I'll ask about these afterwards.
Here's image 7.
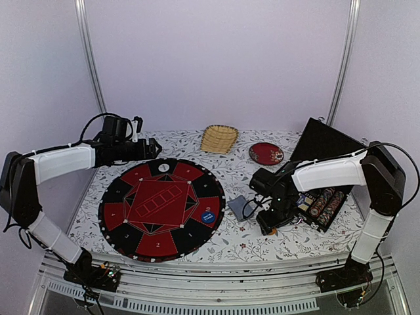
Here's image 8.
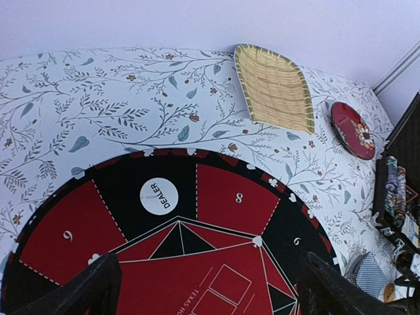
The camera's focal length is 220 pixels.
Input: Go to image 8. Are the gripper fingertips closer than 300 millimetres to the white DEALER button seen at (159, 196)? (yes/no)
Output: Yes
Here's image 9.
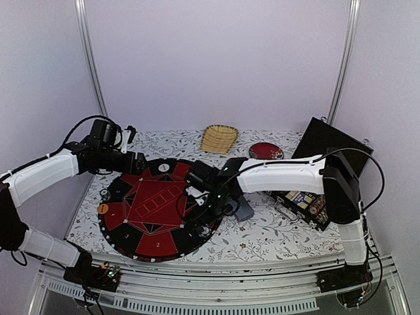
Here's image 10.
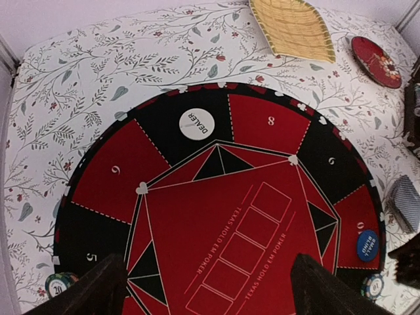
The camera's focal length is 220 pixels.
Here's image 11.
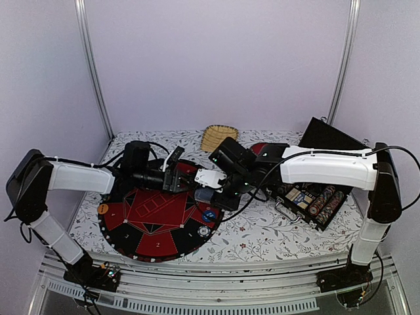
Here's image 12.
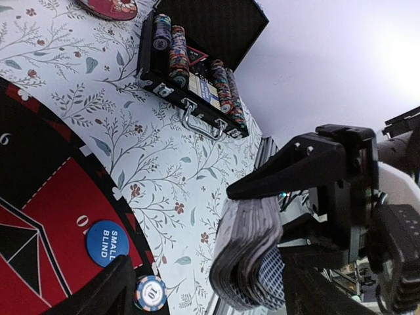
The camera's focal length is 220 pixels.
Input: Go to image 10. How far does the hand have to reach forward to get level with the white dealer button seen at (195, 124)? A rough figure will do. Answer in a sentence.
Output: I'd say 225 millimetres.
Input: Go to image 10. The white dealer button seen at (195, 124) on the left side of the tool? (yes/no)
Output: Yes
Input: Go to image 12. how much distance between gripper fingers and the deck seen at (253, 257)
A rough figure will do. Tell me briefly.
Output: 21 millimetres in a straight line.
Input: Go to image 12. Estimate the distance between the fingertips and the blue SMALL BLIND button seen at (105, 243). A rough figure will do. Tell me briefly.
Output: Roughly 145 millimetres.
